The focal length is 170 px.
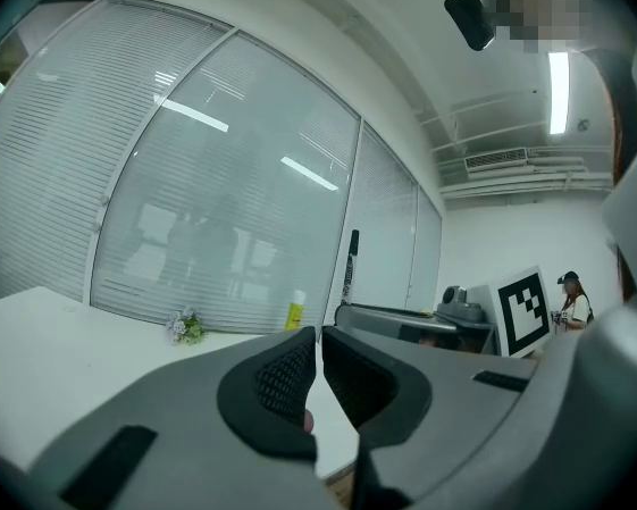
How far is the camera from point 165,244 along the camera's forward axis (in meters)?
0.487

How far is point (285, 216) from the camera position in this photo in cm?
78.4

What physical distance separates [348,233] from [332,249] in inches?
6.22

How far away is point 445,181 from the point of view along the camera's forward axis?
242.3 centimetres

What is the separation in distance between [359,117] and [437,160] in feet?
7.167

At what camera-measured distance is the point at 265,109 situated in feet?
2.201

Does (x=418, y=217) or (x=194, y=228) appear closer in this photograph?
(x=194, y=228)

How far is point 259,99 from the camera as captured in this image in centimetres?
64.5

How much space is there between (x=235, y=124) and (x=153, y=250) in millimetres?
625

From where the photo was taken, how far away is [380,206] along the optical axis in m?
1.279

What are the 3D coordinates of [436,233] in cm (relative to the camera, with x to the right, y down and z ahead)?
(170.5, -29.6, 219.7)

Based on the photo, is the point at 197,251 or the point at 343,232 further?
the point at 343,232

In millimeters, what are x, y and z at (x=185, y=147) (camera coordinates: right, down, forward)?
(-517, -418, 490)

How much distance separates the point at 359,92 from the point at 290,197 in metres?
1.299

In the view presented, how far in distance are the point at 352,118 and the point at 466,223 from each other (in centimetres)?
243.7

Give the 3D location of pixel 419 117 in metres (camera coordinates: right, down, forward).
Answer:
(1.502, -1.989, 1.877)

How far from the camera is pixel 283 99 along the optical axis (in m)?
0.723

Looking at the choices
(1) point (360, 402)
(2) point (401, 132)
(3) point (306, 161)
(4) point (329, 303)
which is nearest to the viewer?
(1) point (360, 402)

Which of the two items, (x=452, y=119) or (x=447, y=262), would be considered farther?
(x=447, y=262)

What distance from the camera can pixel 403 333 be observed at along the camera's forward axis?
0.120m

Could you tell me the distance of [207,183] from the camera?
563 millimetres

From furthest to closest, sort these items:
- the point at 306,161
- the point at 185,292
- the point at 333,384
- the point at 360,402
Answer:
1. the point at 306,161
2. the point at 185,292
3. the point at 333,384
4. the point at 360,402

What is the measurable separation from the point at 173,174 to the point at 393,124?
1989 mm
